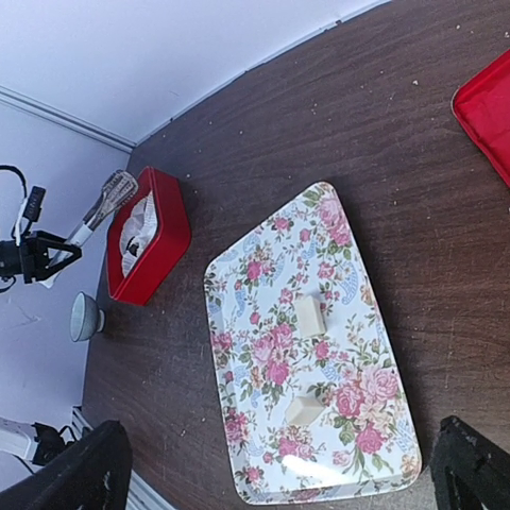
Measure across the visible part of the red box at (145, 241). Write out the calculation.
Actual size ≈ 22.5 cm
Opposite edges: (112, 298), (179, 185)
Size in pixels = √((179 − 112)² + (298 − 185)²) = 131 px
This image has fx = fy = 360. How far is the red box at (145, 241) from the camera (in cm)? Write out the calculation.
Depth = focal length × actual size ÷ size in pixels = 360 × 22.5 ÷ 131 = 61.8 cm
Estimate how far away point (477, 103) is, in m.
0.269
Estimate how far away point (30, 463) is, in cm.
60.5
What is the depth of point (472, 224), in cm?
25.7
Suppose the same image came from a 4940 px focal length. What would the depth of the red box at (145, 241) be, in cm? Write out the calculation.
Depth = focal length × actual size ÷ size in pixels = 4940 × 22.5 ÷ 131 = 848.5 cm
